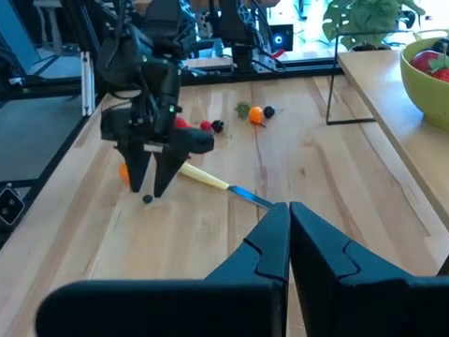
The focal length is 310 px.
<question>Must the end effector translate rightward to align with the knife seen at 203,178? Answer in JSON.</question>
<answer>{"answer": false}</answer>
<question>Measured only along the gripper's pointing direction, how far away from the fingertips is the knife seen at 203,178? Use mm. Answer in JSON.</question>
<answer>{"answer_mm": 368}</answer>
